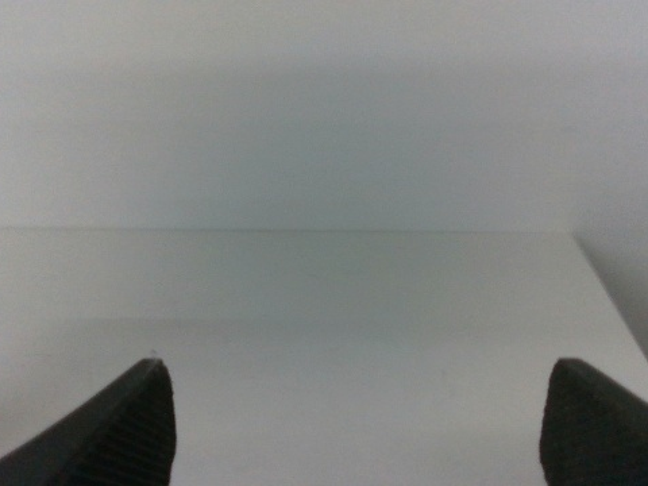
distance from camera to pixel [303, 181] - 64.7 cm
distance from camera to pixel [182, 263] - 61.9 cm
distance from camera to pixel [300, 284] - 58.0 cm
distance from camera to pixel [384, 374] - 46.0 cm
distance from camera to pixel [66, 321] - 52.9 cm
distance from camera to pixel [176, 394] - 44.2 cm
